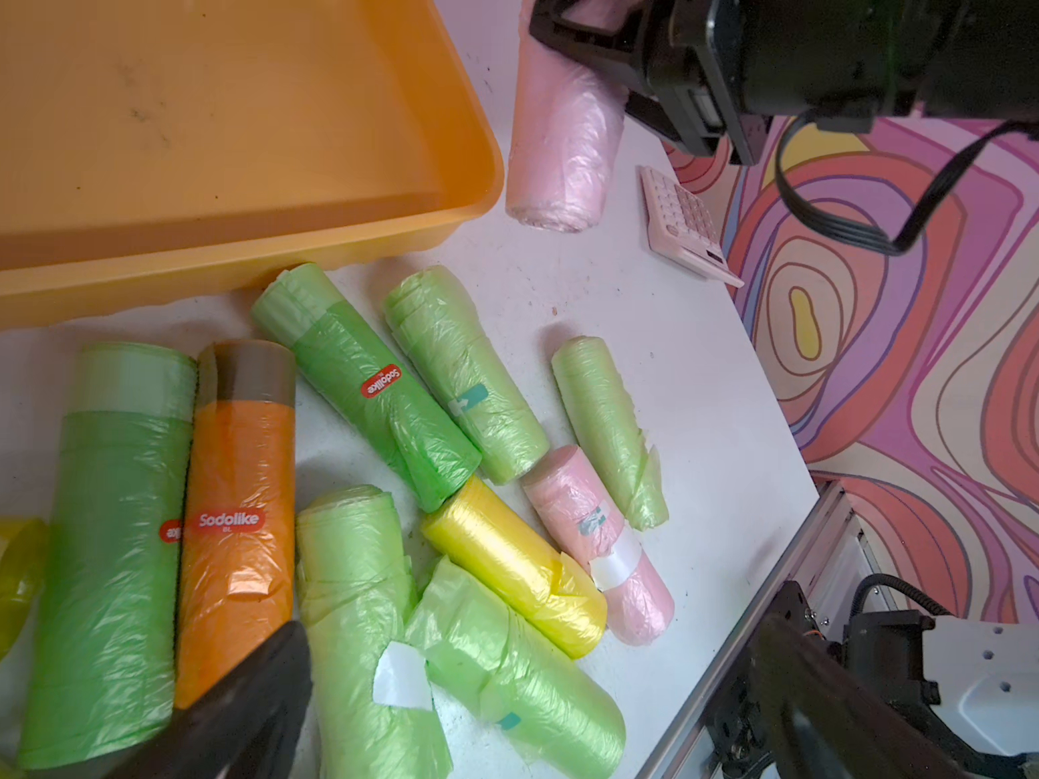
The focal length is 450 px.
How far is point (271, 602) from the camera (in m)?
0.196
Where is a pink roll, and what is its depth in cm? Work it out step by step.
Pixel: (567, 126)
Endpoints: (514, 113), (623, 122)
Span in the image = √((623 - 514)² + (122 - 113)²) = 109 px
Real span ≈ 5.1 cm
Distance = focal length · real span / span in the image = 450 · 5.1 / 109 = 21.1 cm
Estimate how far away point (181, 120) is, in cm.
26.1
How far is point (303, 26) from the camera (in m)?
0.322
